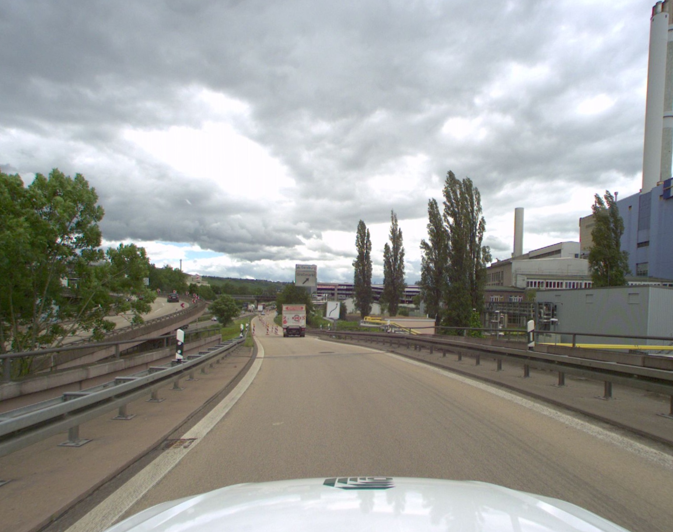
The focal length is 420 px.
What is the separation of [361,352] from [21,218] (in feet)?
40.8

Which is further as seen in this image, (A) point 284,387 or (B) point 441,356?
(B) point 441,356

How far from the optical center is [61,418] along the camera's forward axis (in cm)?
427

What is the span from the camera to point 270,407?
7.20 m

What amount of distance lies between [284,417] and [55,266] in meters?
11.0

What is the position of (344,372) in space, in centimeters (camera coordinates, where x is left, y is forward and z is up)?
(-24, 1171, -297)

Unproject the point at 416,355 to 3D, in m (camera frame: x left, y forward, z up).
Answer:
(-2.98, 15.33, -3.28)

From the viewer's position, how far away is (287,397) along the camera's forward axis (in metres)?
8.15

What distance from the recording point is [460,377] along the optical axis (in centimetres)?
991

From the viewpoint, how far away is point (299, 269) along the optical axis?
55355 millimetres

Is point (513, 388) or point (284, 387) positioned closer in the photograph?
point (513, 388)

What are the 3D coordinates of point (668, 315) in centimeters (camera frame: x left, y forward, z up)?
(-3753, 4612, -554)

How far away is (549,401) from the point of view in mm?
6837

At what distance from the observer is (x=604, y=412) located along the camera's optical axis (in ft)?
18.6

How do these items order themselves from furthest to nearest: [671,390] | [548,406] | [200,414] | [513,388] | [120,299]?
[120,299]
[513,388]
[200,414]
[548,406]
[671,390]

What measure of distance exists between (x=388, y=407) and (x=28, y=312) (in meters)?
11.9

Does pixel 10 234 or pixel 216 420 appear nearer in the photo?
pixel 216 420

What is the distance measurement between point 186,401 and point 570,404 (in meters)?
6.54

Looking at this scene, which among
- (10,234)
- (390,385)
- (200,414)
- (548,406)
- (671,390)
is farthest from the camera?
(10,234)

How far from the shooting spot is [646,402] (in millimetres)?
6260

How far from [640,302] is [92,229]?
56162 mm

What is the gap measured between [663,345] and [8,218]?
163 ft

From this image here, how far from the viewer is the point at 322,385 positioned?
9498 mm
